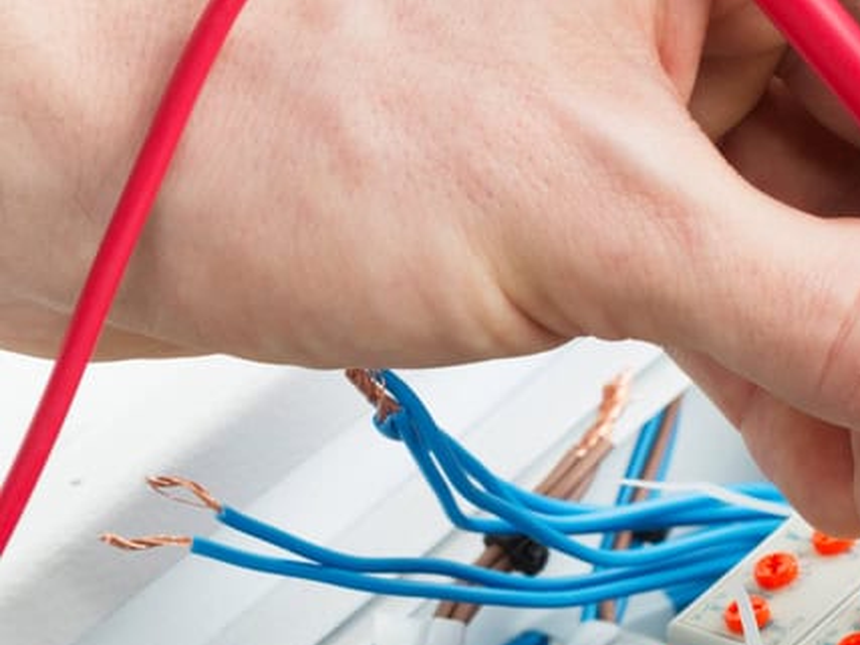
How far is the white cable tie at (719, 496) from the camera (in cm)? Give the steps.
Endpoints: (625, 482), (792, 509)
Actual size ≈ 2.4 cm
Apparent size = √((792 - 625)² + (509 - 482)²) = 169 px
Focal length ≈ 5140 px
Distance from the camera = focal length × actual size / apparent size = 5140 × 2.4 / 169 = 73.0 cm
